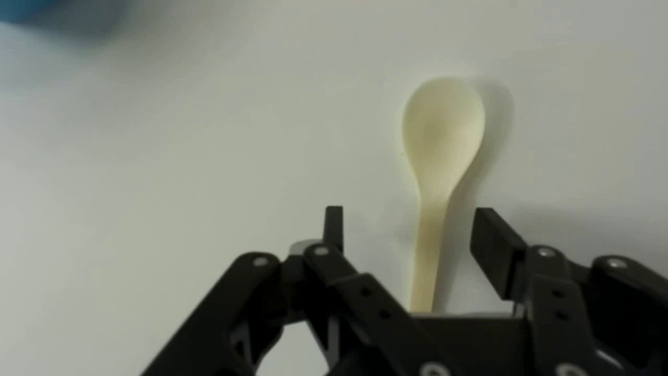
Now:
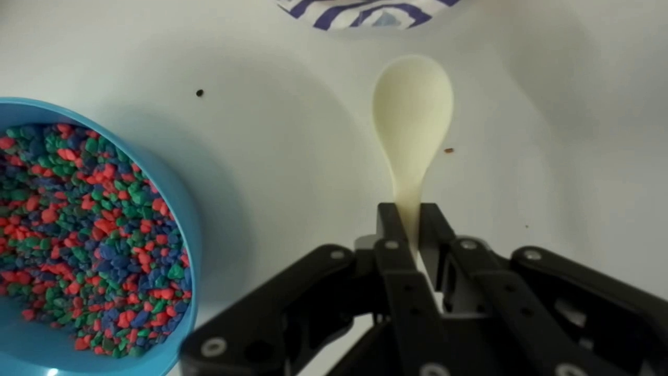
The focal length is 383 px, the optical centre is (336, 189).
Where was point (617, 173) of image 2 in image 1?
out of view
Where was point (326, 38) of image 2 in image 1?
out of view
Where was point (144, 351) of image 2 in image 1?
out of view
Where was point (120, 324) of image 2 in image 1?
out of view
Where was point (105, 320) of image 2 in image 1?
out of view
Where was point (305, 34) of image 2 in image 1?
out of view
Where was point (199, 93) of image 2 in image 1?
out of view
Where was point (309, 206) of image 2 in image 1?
out of view
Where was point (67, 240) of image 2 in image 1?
out of view
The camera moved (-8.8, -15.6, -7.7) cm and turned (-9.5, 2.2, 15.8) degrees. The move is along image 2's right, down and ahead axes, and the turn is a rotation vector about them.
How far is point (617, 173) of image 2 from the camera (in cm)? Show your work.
In image 1: out of view, so can't triangulate
Depth ≈ 21.5 cm
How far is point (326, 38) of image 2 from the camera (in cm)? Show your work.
In image 1: out of view, so can't triangulate
Depth ≈ 21.8 cm
